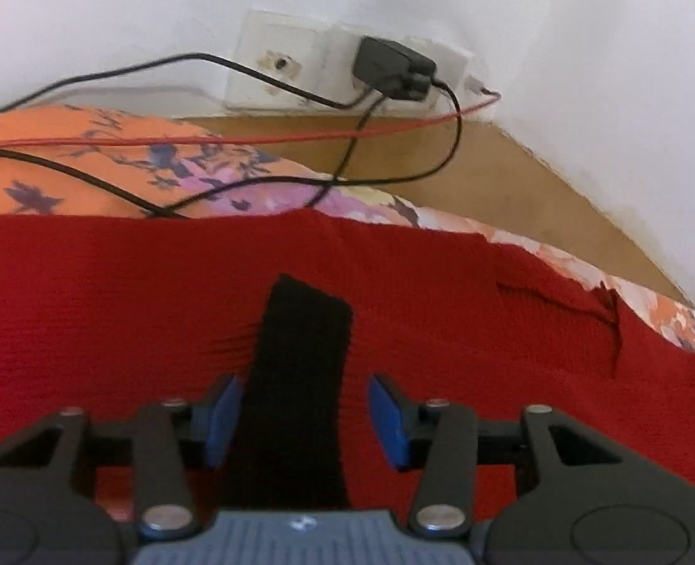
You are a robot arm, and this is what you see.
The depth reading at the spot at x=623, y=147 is 51 cm.
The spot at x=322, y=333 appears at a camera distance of 18 cm.
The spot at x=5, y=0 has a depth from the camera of 20 cm.
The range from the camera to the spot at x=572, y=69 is 53 cm.
